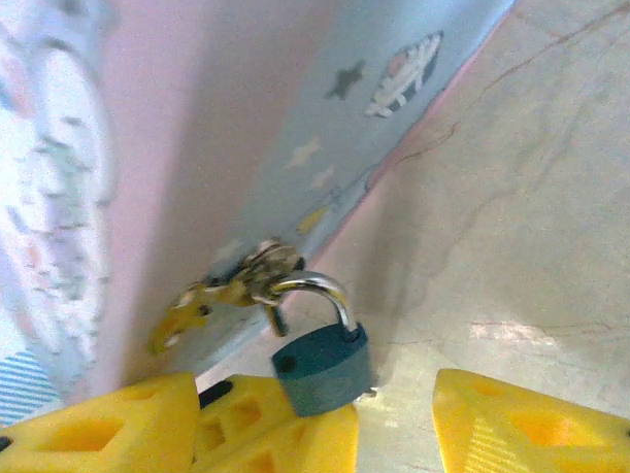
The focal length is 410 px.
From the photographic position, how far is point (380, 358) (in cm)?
13.7

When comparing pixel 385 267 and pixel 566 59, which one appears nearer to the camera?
pixel 566 59

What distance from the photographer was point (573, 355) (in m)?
0.10

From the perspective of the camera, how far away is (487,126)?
9.1 centimetres

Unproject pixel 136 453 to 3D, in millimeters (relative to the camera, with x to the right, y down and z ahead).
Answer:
(-28, 34, 63)

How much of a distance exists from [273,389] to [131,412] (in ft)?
0.21

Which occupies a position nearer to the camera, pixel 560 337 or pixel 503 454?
pixel 503 454

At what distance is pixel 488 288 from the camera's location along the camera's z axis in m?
0.10

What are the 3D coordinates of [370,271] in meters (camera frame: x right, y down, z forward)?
(0.017, 0.011, 0.127)

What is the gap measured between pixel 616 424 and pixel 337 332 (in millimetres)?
57

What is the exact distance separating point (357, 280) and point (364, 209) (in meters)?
0.03

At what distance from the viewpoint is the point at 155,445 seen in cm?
7.0

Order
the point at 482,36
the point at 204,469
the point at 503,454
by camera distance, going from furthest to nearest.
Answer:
the point at 204,469 > the point at 482,36 > the point at 503,454

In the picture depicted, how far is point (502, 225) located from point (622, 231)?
23 mm

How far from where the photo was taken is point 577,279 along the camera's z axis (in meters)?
0.09

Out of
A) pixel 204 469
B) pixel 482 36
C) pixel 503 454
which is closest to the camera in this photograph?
pixel 503 454

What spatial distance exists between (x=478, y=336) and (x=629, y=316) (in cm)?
3.4

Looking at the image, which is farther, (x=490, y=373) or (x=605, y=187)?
(x=490, y=373)

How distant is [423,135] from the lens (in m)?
0.10

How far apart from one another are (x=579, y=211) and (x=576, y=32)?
0.114ft

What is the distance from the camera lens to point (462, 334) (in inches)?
4.47

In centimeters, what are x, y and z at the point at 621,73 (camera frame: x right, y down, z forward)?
(5.5, -2.9, 7.4)

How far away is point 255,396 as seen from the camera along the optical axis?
0.13 m
